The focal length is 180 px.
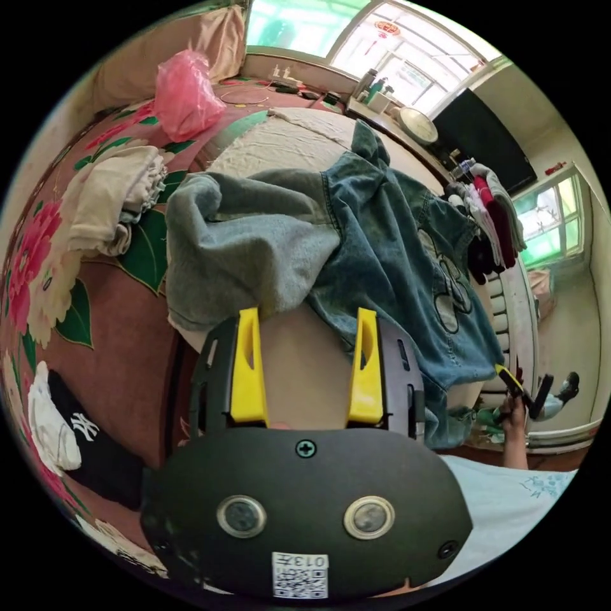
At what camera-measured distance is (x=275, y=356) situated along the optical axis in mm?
232

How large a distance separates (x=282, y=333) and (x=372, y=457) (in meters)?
0.206

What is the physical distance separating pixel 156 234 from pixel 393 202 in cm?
51.6

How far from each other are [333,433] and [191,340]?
8.79 inches

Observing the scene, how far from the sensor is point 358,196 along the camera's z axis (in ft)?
0.932

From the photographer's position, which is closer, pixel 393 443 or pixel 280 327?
pixel 393 443

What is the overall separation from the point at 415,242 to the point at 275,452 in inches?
17.27

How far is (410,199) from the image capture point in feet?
1.234

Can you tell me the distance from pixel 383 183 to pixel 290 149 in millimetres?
233

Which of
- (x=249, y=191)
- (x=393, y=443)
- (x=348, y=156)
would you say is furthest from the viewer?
(x=348, y=156)

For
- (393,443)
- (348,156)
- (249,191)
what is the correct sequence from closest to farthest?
(393,443), (249,191), (348,156)

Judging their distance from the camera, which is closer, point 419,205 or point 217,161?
point 217,161

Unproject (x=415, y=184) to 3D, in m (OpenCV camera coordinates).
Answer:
(0.297, -0.350, 0.369)

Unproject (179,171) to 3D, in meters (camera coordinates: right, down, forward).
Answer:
(-0.324, -0.346, 0.292)

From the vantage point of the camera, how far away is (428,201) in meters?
0.382

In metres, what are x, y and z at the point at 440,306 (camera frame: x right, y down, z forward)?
(0.314, -0.009, 0.360)

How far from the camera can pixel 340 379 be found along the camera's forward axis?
0.842 feet

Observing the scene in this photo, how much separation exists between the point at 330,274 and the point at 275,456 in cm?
22.3

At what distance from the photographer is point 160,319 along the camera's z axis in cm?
24.4

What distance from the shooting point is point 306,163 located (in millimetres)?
324

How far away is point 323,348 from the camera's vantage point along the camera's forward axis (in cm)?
25.6

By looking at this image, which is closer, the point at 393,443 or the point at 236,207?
the point at 393,443

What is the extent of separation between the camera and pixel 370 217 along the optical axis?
32.1 cm
